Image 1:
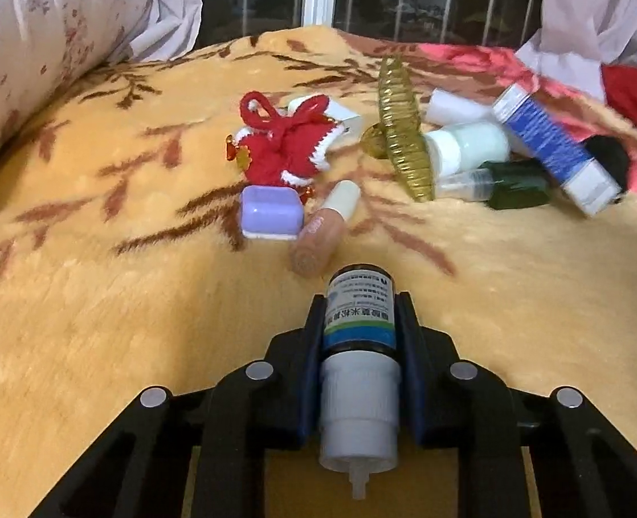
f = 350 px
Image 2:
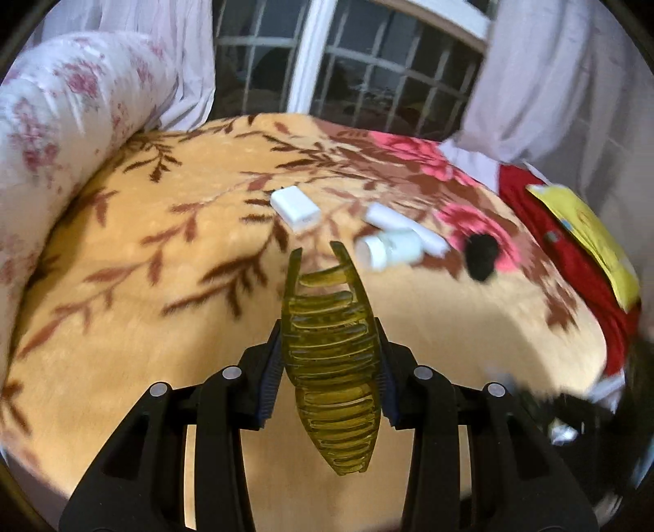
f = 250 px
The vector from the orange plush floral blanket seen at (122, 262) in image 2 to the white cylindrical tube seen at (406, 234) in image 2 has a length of 0.30m.
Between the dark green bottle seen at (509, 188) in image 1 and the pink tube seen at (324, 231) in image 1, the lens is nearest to the pink tube.
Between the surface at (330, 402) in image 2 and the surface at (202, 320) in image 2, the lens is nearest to the surface at (330, 402) in image 2.
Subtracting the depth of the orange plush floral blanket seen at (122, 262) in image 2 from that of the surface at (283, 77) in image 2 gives 0.35m.
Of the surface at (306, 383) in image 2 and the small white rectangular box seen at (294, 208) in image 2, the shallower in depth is the surface at (306, 383) in image 2.
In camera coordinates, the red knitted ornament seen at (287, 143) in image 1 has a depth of 0.19m.
